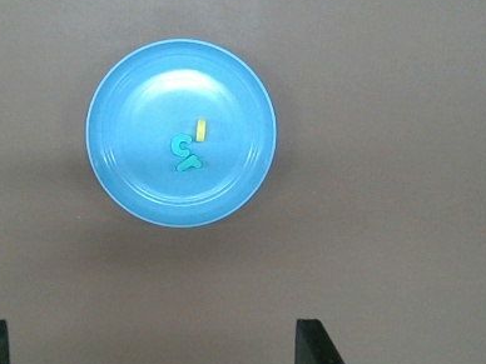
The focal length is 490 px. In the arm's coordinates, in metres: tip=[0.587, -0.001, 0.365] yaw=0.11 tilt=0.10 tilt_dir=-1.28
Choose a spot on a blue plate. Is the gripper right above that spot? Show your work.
Blue plate: pixel (182, 129)
Going straight down, the gripper lands at: (168, 143)
Error right in the picture ~ 0.015 m
Error up in the picture ~ 0.015 m
Picture right, in the arm's axes = (cos(yaw), sin(yaw)) = (cos(0.11), sin(0.11)) = (0.994, 0.110)
Picture up, in the arm's axes = (-sin(yaw), cos(yaw)) = (-0.110, 0.994)
Move = error right * picture right + error up * picture up = 0.015 * (0.994, 0.110) + 0.015 * (-0.110, 0.994) = (0.013, 0.017) m
Goal = tip + move = (0.587, -0.001) + (0.013, 0.017) = (0.600, 0.016) m
Distance to move = sqrt(0.013**2 + 0.017**2) = 0.021 m
Lined up (within 0.02 m)? 0.021 >= 0.02, so no
